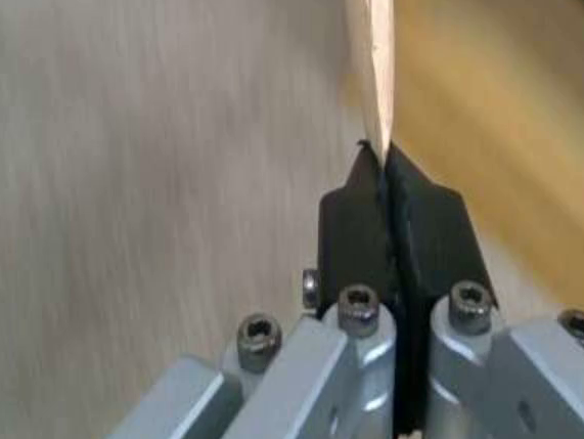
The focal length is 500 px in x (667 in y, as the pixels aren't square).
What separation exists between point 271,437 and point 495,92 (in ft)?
1.538

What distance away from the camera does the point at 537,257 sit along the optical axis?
0.536 meters

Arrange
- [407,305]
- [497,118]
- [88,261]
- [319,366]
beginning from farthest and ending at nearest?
1. [497,118]
2. [88,261]
3. [407,305]
4. [319,366]

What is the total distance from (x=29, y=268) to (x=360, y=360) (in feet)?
0.940

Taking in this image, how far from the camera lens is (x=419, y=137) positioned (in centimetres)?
52.1

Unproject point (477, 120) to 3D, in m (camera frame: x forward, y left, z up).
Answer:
(0.500, -0.194, 0.078)

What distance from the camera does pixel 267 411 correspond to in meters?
0.071

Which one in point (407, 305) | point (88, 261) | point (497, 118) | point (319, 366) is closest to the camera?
point (319, 366)

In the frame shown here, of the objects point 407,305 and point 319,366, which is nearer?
point 319,366

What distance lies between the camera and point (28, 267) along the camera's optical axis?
1.042 feet

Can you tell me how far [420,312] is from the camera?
9.7cm

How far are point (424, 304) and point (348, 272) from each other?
0.054 ft

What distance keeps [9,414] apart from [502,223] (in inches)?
18.20

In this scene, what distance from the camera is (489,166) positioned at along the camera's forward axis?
1.709ft

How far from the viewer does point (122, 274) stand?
1.112 ft

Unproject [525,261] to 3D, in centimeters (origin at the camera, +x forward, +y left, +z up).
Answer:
(52.7, -25.7, -3.5)

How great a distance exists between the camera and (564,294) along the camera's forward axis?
54.2 centimetres

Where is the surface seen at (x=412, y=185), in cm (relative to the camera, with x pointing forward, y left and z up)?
(11.9, -3.0, 0.6)

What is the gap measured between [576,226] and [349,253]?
0.488 metres

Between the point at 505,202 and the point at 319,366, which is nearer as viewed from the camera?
the point at 319,366

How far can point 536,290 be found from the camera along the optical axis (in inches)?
20.28

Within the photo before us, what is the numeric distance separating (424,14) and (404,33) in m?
0.025
